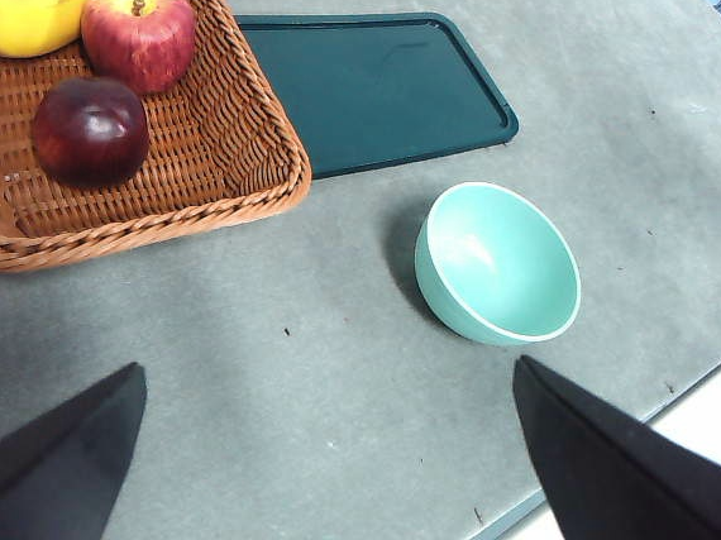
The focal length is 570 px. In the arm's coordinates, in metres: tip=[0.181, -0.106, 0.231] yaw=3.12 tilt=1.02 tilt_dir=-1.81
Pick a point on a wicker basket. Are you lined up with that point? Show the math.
Wicker basket: at (228, 161)
Going straight down, the gripper lands at: (196, 535)
Error right in the picture ≈ -0.014 m (as if seen from straight overhead; perspective puts the point's pixel right of the landing spot)
Error up in the picture ≈ 0.222 m
Picture right, in the arm's axes = (cos(yaw), sin(yaw)) = (cos(3.12), sin(3.12)) = (-1.000, 0.022)
Picture up, in the arm's axes = (-sin(yaw), cos(yaw)) = (-0.022, -1.000)
Move = error right · picture right + error up · picture up = -0.014 · (-1.000, 0.022) + 0.222 · (-0.022, -1.000) = (0.009, -0.222) m
Target = tip + move = (0.181, -0.106) + (0.009, -0.222) = (0.190, -0.328) m
Length of the move = √(0.009² + (-0.222)²) = 0.222 m
Lined up (within 0.02 m)? 0.222 ≥ 0.02, so no
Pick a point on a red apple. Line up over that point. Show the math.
Red apple: at (138, 20)
Going straight down, the gripper lands at: (196, 535)
Error right in the picture ≈ -0.083 m
Error up in the picture ≈ 0.260 m
Picture right, in the arm's axes = (cos(yaw), sin(yaw)) = (cos(3.12), sin(3.12)) = (-1.000, 0.022)
Picture up, in the arm's axes = (-sin(yaw), cos(yaw)) = (-0.022, -1.000)
Move = error right · picture right + error up · picture up = -0.083 · (-1.000, 0.022) + 0.260 · (-0.022, -1.000) = (0.077, -0.262) m
Target = tip + move = (0.181, -0.106) + (0.077, -0.262) = (0.258, -0.368) m
Length of the move = √(0.077² + (-0.262)²) = 0.273 m
Lined up before the move (within 0.02 m)? 0.273 ≥ 0.02, so no
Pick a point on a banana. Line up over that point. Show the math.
Banana: at (28, 20)
Going straight down, the gripper lands at: (196, 535)
Error right in the picture ≈ -0.143 m
Error up in the picture ≈ 0.254 m
Picture right, in the arm's axes = (cos(yaw), sin(yaw)) = (cos(3.12), sin(3.12)) = (-1.000, 0.022)
Picture up, in the arm's axes = (-sin(yaw), cos(yaw)) = (-0.022, -1.000)
Move = error right · picture right + error up · picture up = -0.143 · (-1.000, 0.022) + 0.254 · (-0.022, -1.000) = (0.137, -0.257) m
Target = tip + move = (0.181, -0.106) + (0.137, -0.257) = (0.318, -0.363) m
Length of the move = √(0.137² + (-0.257)²) = 0.291 m
Lined up before the move (within 0.02 m)? 0.291 ≥ 0.02, so no
